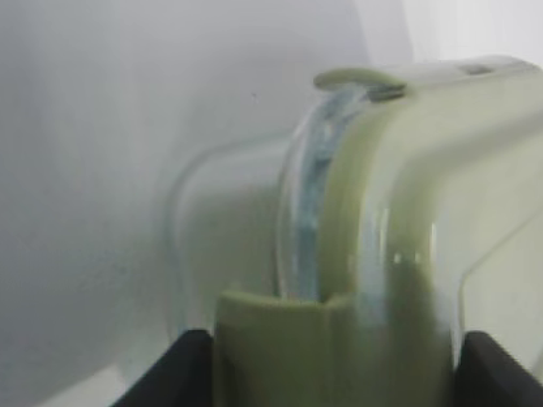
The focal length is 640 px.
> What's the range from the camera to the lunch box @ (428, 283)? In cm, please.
Approx. 10.0 cm.
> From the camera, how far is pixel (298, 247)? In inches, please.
Approx. 3.8 in.
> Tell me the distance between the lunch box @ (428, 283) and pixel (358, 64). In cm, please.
Approx. 12.0 cm.
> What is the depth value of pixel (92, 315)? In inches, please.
Approx. 5.0 in.
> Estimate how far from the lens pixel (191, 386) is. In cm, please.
Approx. 10.0 cm.
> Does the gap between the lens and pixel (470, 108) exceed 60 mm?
Yep.
